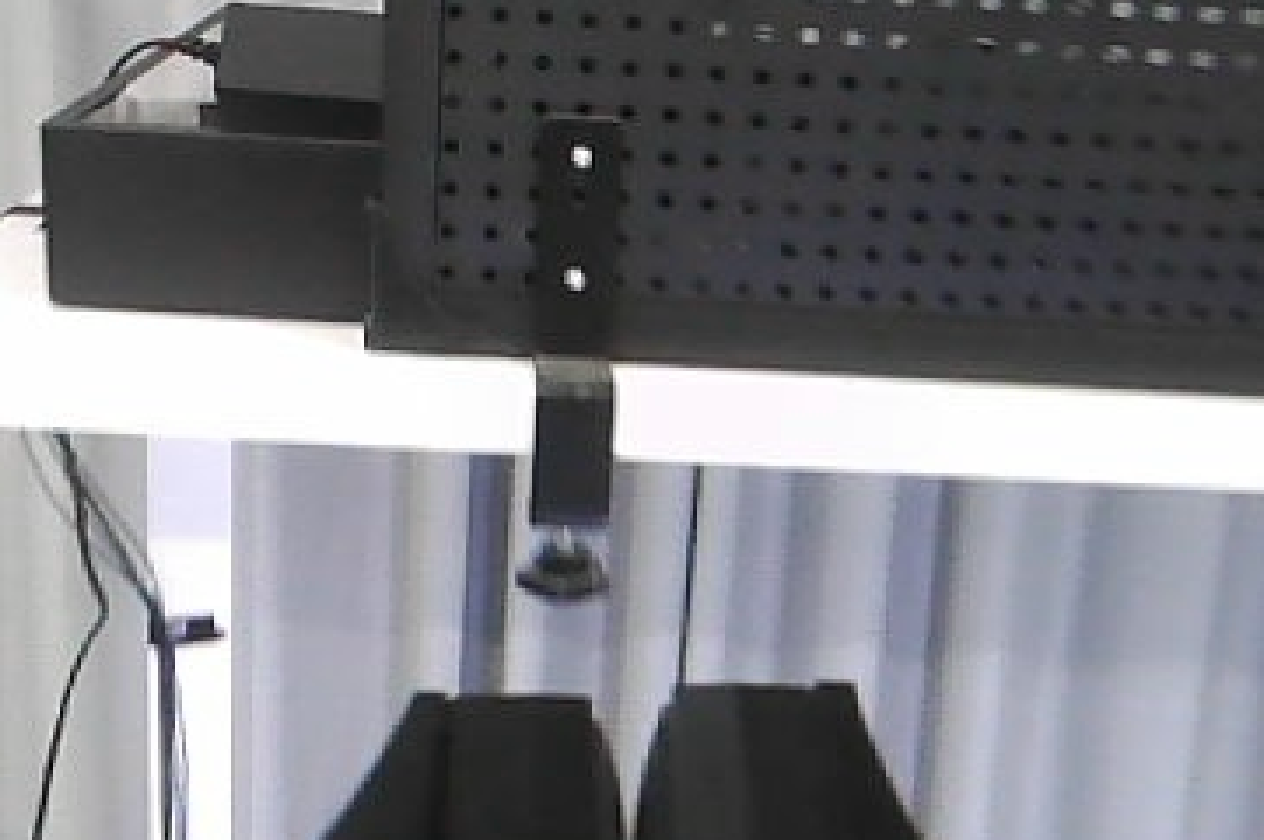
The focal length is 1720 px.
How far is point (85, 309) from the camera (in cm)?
67.3
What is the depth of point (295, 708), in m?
1.473
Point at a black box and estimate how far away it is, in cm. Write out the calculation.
Pixel: (190, 204)
Opposite edges: (42, 153), (378, 167)
Apparent span = √((378 − 42)² + (167 − 153)²) = 336 px
Real span ≈ 12.6 cm
Depth = focal length × real span / apparent span = 1720 × 12.6 / 336 = 64.5 cm
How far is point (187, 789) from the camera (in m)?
0.946
